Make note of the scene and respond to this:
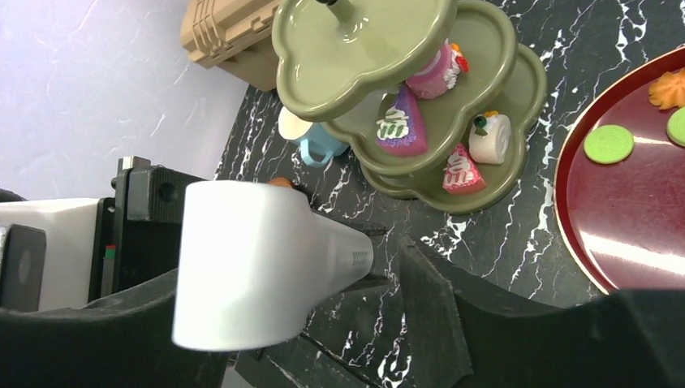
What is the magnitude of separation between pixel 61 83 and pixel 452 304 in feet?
2.680

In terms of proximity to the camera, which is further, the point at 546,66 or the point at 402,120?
the point at 546,66

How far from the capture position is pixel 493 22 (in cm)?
36.4

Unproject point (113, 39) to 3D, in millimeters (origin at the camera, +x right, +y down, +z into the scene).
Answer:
(-449, -302, 685)

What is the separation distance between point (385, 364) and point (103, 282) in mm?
424

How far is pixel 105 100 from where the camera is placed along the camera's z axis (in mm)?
699

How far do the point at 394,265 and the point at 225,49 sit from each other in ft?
1.529

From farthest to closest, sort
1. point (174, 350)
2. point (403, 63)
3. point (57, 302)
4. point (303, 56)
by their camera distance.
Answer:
point (303, 56) > point (403, 63) > point (57, 302) > point (174, 350)

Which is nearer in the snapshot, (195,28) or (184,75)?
(195,28)

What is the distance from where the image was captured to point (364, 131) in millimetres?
429

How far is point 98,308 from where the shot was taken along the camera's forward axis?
6.6 centimetres

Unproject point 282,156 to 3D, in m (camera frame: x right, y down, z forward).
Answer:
(-0.124, -0.077, 0.723)

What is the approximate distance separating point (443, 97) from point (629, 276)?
0.858 feet

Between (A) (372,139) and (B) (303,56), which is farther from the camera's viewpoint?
(A) (372,139)

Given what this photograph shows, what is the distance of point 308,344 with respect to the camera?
22.29 inches

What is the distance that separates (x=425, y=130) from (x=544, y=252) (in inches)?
7.83

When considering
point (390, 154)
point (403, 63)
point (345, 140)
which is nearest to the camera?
point (403, 63)

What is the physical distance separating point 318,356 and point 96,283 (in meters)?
0.467

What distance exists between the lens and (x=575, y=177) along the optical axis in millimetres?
399

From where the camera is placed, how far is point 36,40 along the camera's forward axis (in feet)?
1.994

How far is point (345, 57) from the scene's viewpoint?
32.5cm

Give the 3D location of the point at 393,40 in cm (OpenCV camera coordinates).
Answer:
(4.2, -12.8, 29.4)

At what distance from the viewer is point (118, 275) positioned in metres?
0.136
